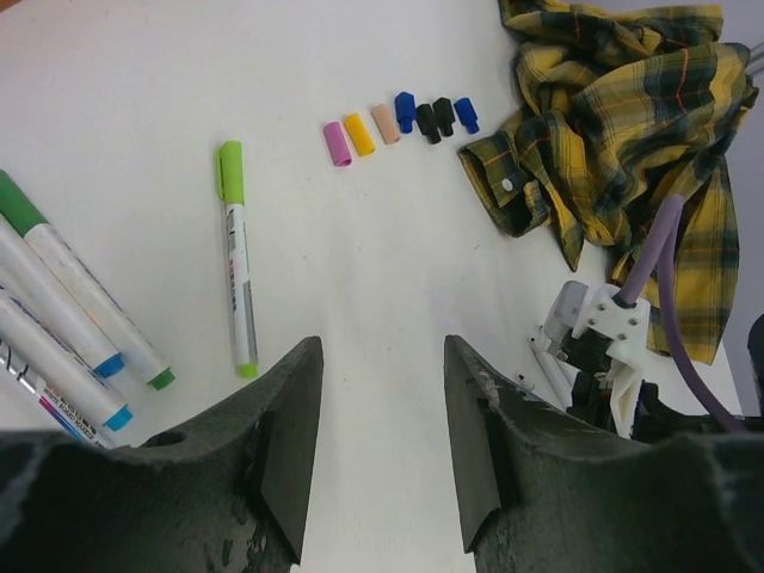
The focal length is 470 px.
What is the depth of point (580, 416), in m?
0.26
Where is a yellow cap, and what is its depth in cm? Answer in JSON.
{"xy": [356, 130], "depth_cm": 34.5}
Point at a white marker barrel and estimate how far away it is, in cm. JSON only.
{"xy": [102, 405], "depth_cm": 20.2}
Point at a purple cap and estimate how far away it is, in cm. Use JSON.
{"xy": [332, 130], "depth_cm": 33.1}
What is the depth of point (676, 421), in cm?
24.6
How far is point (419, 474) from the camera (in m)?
0.30
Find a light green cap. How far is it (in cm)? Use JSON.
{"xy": [229, 154], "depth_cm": 27.4}
